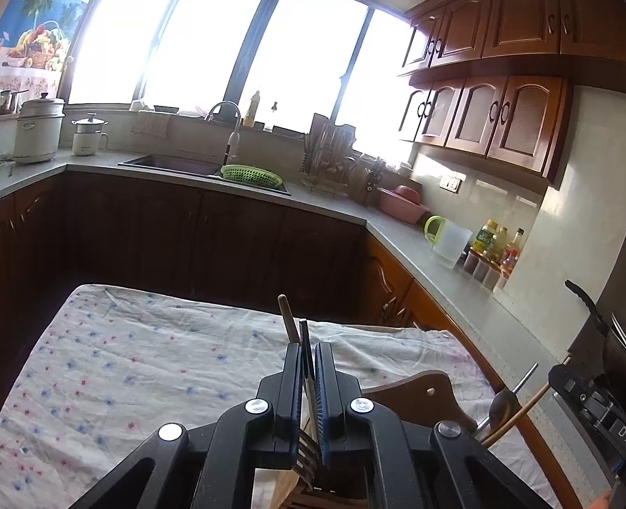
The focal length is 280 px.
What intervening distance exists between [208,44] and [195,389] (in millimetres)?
2008

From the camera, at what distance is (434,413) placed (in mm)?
173

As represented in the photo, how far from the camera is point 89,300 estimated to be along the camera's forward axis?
0.356m

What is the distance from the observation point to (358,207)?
5.097 ft

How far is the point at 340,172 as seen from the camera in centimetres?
165.4

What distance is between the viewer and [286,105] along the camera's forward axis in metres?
1.683

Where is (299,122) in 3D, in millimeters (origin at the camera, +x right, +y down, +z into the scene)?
(-87, -882, 1740)

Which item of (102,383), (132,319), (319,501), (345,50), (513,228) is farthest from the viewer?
(345,50)

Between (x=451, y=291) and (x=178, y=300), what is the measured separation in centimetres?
75.9

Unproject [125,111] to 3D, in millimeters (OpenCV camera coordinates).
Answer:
(-1160, -936, 1324)

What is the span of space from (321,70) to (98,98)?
158.7 centimetres

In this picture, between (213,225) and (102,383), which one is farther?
(213,225)

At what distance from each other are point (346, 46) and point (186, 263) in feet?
5.717

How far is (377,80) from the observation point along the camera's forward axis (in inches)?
67.74

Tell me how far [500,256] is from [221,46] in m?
2.039

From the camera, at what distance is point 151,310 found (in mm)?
395

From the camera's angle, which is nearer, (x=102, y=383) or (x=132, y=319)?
(x=102, y=383)

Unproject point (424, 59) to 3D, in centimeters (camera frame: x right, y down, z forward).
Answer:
(67.8, -120.7, 132.7)

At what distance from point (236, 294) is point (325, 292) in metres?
0.435

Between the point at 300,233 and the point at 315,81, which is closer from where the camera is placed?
the point at 300,233

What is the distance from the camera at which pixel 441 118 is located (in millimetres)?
1358

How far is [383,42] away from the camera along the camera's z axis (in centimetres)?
160.2

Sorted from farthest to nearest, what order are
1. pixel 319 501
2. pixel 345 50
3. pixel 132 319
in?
1. pixel 345 50
2. pixel 132 319
3. pixel 319 501
